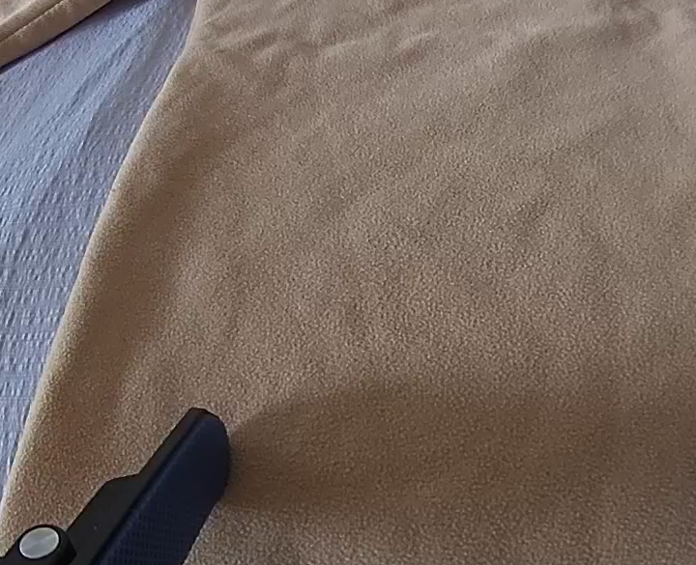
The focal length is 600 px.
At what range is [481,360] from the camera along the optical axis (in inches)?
4.70

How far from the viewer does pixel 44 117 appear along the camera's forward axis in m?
0.205

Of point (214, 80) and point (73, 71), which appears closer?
point (214, 80)

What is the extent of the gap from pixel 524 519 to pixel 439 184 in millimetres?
84

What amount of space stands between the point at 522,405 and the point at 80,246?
12.8cm

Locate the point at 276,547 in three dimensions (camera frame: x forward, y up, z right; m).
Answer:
(0.106, -0.050, -0.015)

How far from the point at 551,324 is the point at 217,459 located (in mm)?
74

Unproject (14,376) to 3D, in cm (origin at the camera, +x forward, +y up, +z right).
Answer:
(14.1, -2.6, -9.1)

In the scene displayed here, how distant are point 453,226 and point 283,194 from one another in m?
0.046

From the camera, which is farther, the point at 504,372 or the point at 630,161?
the point at 630,161

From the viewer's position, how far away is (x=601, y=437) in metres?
0.105

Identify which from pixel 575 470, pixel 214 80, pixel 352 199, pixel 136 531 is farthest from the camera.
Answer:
pixel 214 80

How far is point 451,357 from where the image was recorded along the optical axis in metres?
0.121

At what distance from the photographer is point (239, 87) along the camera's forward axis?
180 millimetres

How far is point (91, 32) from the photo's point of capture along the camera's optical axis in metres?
0.238

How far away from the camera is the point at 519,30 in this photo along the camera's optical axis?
0.180 meters

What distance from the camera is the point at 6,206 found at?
179 millimetres

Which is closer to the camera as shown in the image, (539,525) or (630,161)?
(539,525)

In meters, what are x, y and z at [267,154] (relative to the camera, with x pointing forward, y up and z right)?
(0.163, 0.035, -0.023)

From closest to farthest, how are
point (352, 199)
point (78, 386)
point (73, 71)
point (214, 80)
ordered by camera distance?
1. point (78, 386)
2. point (352, 199)
3. point (214, 80)
4. point (73, 71)

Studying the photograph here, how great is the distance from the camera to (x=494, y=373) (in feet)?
0.385

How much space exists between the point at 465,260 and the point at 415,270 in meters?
0.012

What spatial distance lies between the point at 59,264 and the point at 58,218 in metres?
0.019
